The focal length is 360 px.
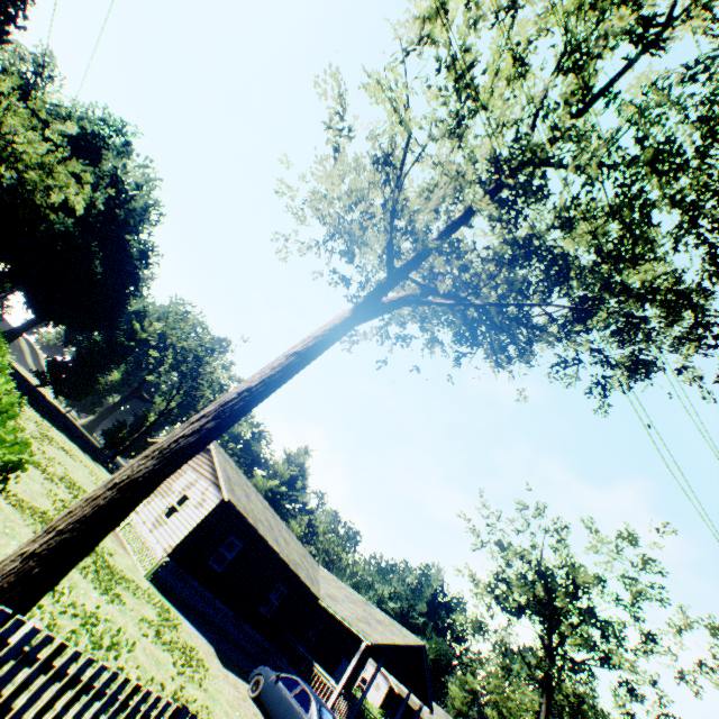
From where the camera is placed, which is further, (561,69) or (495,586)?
(495,586)

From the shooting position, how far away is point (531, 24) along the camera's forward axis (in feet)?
32.4

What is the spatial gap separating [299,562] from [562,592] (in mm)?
21079

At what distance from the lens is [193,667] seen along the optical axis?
11.5m

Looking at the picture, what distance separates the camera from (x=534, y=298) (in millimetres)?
15805

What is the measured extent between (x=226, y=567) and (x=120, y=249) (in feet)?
179

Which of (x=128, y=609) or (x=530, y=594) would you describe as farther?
(x=530, y=594)

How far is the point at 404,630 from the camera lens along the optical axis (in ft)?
77.2

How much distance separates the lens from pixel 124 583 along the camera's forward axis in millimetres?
12891

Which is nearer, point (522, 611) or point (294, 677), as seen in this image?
point (294, 677)

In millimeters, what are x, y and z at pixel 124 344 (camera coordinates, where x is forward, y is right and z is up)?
(74438, -48733, 3140)

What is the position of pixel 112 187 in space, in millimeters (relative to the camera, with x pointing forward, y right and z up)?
(59500, -40813, 28541)

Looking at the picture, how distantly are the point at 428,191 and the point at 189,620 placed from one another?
67.4ft

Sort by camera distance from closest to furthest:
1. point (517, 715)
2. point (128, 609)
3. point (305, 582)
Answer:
point (128, 609), point (305, 582), point (517, 715)

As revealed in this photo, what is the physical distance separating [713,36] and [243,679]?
88.4ft

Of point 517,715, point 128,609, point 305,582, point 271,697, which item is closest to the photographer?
point 128,609

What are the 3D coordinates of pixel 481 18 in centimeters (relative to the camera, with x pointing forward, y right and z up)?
(619, 210, 587)

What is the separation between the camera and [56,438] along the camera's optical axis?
103ft

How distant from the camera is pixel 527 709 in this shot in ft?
202

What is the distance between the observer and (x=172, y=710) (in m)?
4.67

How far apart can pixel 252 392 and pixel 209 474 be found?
16.0 m

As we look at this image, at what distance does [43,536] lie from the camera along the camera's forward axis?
5.09 meters

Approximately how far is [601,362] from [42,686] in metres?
14.7
